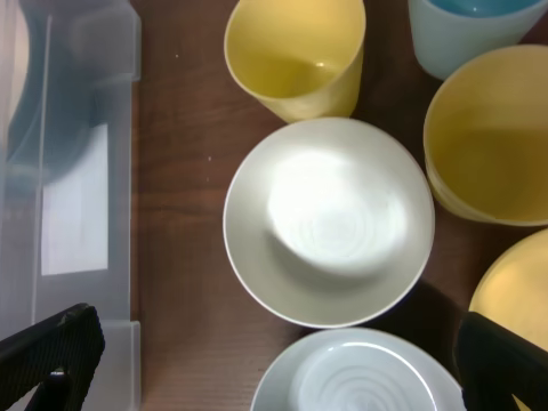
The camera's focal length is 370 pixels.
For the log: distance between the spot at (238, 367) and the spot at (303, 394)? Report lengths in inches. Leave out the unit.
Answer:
1.9
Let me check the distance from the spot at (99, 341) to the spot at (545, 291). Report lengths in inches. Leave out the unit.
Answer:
9.0
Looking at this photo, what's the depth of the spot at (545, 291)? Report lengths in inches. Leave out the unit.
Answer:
8.2
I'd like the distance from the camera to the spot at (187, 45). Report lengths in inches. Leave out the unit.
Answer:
12.2
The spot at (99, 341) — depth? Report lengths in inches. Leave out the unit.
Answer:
3.8
